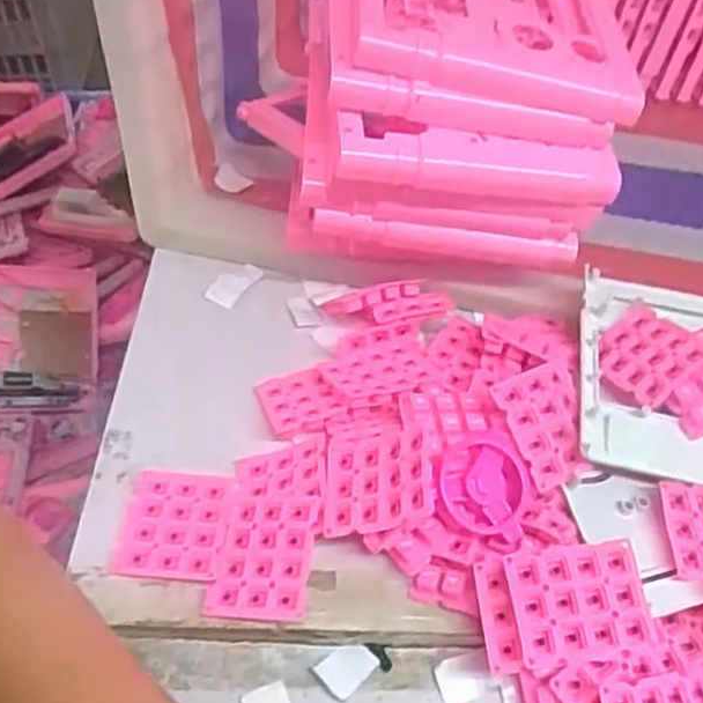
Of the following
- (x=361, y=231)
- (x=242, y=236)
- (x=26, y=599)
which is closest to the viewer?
(x=26, y=599)

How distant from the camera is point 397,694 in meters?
0.376

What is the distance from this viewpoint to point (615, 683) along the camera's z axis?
34.5cm

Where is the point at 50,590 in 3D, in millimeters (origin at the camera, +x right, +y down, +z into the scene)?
(-119, 94, 315)

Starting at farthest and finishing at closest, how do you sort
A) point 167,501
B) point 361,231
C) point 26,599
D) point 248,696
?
point 361,231 → point 167,501 → point 248,696 → point 26,599

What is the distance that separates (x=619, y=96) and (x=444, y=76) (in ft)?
0.323

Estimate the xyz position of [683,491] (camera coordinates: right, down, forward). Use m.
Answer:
(0.168, 0.071, 0.393)

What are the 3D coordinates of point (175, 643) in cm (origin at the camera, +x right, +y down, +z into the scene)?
(-8.5, 14.2, 38.5)

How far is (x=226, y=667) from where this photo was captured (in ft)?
1.246

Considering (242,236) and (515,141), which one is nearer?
(515,141)

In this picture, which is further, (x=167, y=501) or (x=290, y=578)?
(x=167, y=501)

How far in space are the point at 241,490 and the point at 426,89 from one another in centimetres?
23.4

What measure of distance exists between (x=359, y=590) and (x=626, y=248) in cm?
31.3

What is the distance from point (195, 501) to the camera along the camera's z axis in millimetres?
415

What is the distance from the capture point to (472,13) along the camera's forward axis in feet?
1.432

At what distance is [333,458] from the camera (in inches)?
16.17

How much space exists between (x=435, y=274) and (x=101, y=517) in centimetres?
25.6

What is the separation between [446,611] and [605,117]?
27.7cm

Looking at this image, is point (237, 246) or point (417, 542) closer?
point (417, 542)

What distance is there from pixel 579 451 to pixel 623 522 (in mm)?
42

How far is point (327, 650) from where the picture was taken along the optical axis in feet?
1.267

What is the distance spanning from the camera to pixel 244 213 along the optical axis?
561 mm

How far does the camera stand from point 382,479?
0.388m
